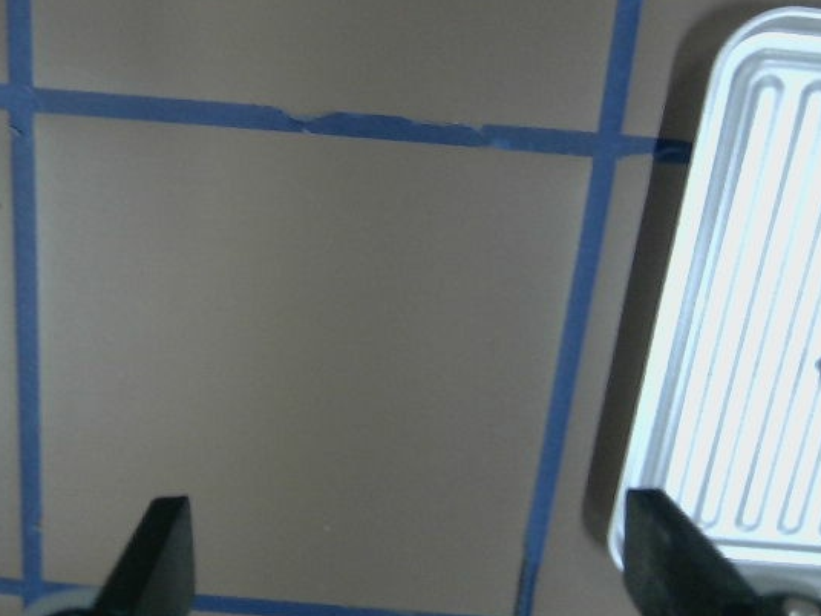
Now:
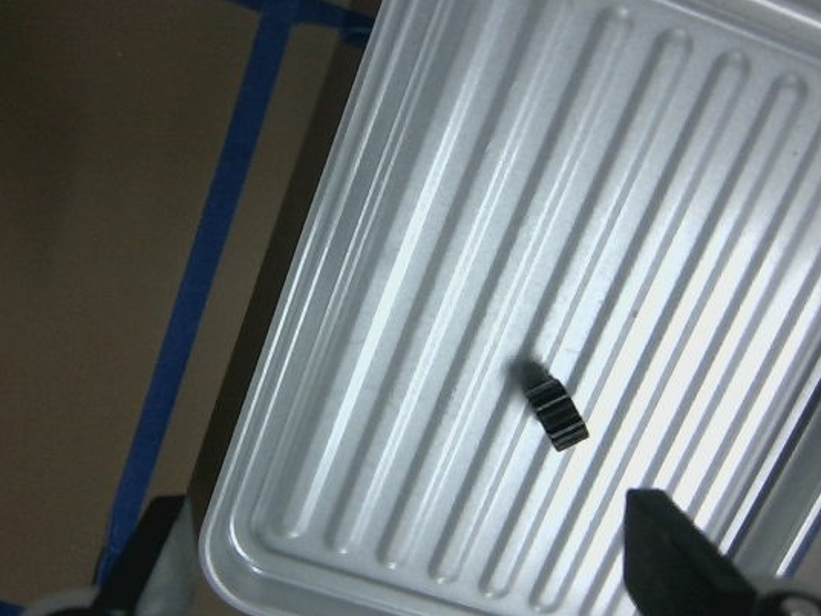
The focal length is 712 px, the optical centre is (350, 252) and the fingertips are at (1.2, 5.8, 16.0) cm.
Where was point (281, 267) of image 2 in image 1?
[639, 337]
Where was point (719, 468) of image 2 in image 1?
out of view
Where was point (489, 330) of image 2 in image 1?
[800, 341]
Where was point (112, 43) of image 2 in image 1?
[485, 206]
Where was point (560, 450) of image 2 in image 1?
out of view
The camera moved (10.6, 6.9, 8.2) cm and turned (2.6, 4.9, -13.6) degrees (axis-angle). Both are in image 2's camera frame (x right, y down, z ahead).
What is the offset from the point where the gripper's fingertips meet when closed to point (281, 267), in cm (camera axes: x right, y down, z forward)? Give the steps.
Match in image 1: (639, 337)
Lens distortion: small
Corrected for the turn = (639, 337) rotated by (-2.6, -4.9, 13.6) degrees = (542, 424)
Shift in x = 542 - 281 = 261 px
Pixels from centre = 542 - 350 = 192 px
Depth = (focal length * move right - pixels from centre * move ahead) / shift = (712 * 10.6 - 192 * 8.2) / 261 = (7547.2 - 1574.4) / 261 = 5972.8 / 261 = 22.9 cm
Right of the camera = (x - centre x) * depth / focal length = (281 - 350) * 22.9 / 712 = -2.2 cm
Down from the camera = (y - centre y) * depth / focal length = (267 - 252) * 22.9 / 712 = 0.5 cm
From the fingertips = (right, down, depth) - fingertips = (-2.2, 0.5, 22.9) - (1.2, 5.8, 16.0) = (-3.4, -5.3, 6.9) cm
Is that point where the fingertips would close? no
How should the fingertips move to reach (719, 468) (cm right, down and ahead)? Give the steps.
Match in image 1: out of view, so can't triangulate
Depth by eye: about 25.0 cm
Right of the camera = (x - centre x) * depth / focal length = (719 - 350) * 25.0 / 712 = 13.0 cm
Down from the camera = (y - centre y) * depth / focal length = (468 - 252) * 25.0 / 712 = 7.6 cm
From the fingertips = (right, down, depth) - fingertips = (13.0, 7.6, 25.0) - (1.2, 5.8, 16.0) = (11.8, 1.8, 9.0) cm
Is that point where the fingertips would close? no
